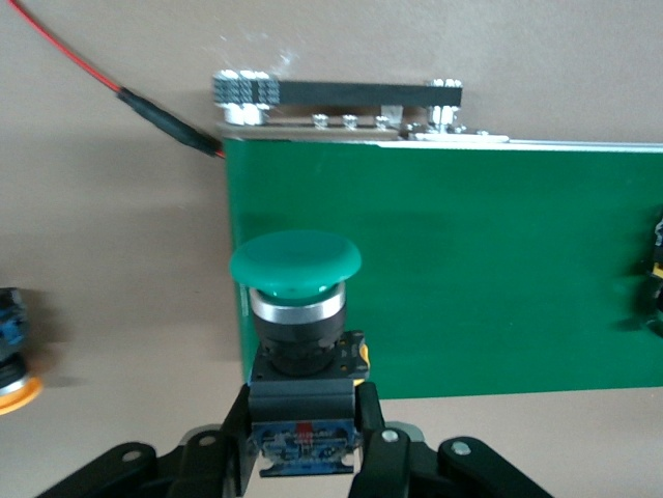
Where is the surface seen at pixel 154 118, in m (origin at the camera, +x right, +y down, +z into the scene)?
(-0.103, -0.077, 0.229)

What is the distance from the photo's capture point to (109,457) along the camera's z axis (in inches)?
4.21

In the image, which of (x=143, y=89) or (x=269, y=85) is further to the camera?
(x=143, y=89)

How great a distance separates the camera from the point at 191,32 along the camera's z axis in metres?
0.22

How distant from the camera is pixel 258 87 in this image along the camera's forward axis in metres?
0.17

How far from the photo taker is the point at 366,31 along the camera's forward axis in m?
0.23

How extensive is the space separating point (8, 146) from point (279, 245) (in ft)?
0.67

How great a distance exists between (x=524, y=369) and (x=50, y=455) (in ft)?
1.21

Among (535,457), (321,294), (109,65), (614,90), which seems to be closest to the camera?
(321,294)

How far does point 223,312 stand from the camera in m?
0.29

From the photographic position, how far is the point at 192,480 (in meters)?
0.09

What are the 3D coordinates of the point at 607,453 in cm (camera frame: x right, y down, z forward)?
(26.4, 19.4, 38.6)

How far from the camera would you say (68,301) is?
0.27 meters

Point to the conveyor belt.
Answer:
[466, 270]

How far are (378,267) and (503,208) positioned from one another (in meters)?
0.07

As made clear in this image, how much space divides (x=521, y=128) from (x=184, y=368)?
0.29 m

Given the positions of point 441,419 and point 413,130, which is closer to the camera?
point 413,130

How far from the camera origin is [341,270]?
0.12 m
